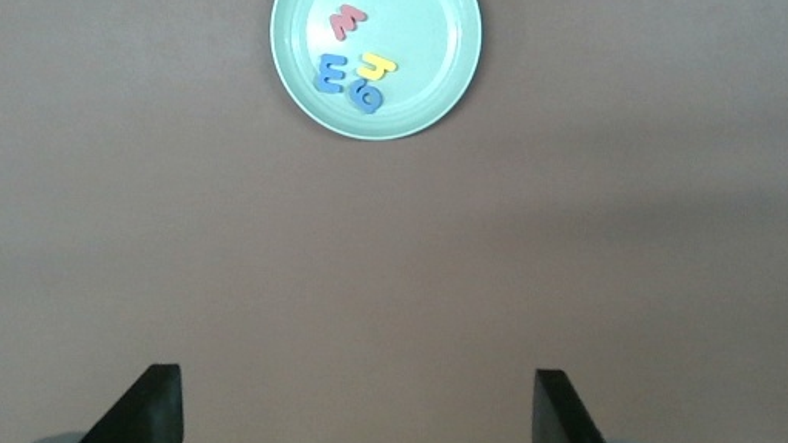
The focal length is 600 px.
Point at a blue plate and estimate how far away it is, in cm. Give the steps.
Location: (377, 16)
Edge pixels: (270, 32), (480, 32)
Size in the image = 480 − 270 = 210 px
Actual size ≈ 19.9 cm
Distance = focal length × actual size / size in the image = 600 × 19.9 / 210 = 56.9 cm
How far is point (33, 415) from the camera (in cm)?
66.2
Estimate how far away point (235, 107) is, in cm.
60.4
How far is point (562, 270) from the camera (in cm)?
62.8
